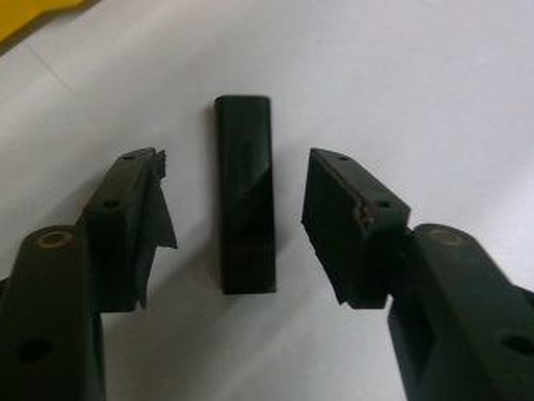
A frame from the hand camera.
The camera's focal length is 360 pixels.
Operator: Please check if the small black bar at column 242, row 126's width goes beyond 3 cm. Return a boolean.
Robot: false
Operator: From the image, estimate how long the small black bar at column 242, row 126 really is. (in centimetres) Tell me briefly.
Robot: Somewhere around 6.0 cm.
